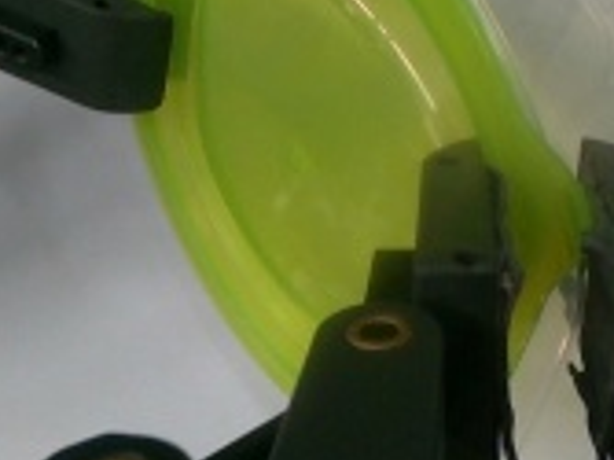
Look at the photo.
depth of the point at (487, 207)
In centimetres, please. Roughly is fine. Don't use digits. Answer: Eight centimetres
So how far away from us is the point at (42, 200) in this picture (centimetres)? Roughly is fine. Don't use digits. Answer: Twenty-nine centimetres
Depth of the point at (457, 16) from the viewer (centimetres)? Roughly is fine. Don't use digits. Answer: Ten centimetres
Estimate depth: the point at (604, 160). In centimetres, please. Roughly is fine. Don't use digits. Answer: Ten centimetres
